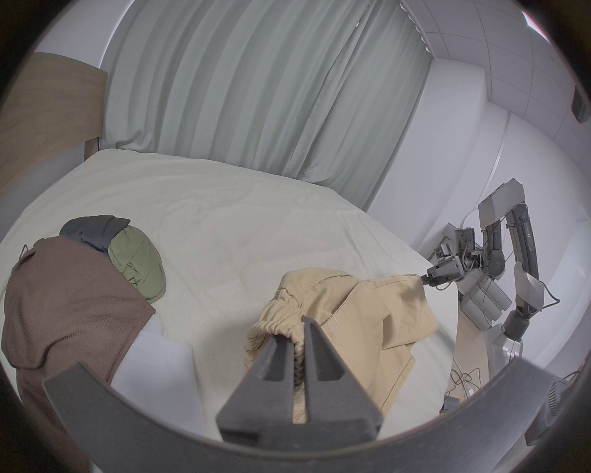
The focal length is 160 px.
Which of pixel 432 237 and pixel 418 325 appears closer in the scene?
pixel 418 325

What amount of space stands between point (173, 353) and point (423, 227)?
2501 mm

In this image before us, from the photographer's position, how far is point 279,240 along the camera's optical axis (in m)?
0.438

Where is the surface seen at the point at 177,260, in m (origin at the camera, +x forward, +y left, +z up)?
(0.255, 0.219, -0.044)

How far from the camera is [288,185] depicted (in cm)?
105.3

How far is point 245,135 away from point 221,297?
110.8cm

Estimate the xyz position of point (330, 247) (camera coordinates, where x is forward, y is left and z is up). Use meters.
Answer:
(0.510, -0.114, -0.034)

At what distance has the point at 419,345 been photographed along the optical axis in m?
0.279

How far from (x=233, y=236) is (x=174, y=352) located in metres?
0.277

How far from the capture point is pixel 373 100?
3.761ft

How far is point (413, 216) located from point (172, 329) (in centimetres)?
235.6

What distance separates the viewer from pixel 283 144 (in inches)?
45.96

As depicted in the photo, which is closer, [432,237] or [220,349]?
[220,349]

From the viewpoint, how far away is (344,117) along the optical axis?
3.833 ft

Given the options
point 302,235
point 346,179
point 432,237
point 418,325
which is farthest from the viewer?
point 432,237

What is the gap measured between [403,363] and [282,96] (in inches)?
55.74

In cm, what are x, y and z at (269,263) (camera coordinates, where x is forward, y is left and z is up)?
(34.7, 5.7, -5.8)

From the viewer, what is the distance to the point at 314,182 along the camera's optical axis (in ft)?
4.786

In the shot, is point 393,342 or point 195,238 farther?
point 195,238

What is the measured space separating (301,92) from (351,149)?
2.427ft

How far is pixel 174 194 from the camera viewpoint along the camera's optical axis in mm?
423

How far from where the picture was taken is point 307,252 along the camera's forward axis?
0.441 m

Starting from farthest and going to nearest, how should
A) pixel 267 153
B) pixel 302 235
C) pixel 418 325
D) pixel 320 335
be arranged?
pixel 267 153, pixel 302 235, pixel 418 325, pixel 320 335
